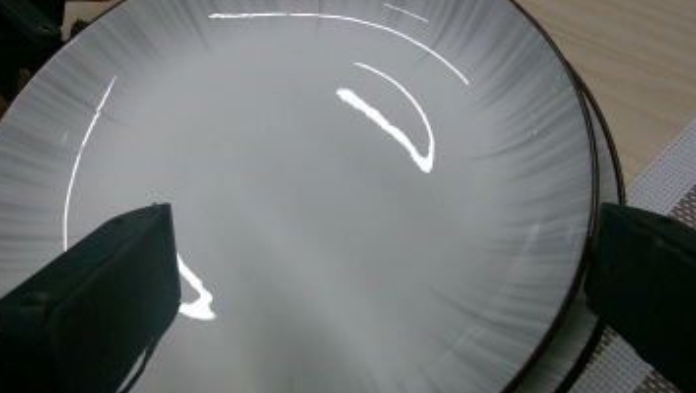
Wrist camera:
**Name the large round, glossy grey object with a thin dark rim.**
a plate

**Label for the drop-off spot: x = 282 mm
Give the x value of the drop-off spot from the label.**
282 mm

**Give me the depth of the spot at pixel (144,93).**
about 19.0 cm

**Depth of the spot at pixel (40,6) minus depth of the spot at pixel (8,26)?**
about 4.8 cm

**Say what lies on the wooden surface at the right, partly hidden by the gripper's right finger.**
A grey and white woven mat lies on the wooden surface.

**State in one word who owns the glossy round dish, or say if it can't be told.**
Unknown

**How much distance separates the camera from the top plate near (270,189)?**
about 17.2 cm

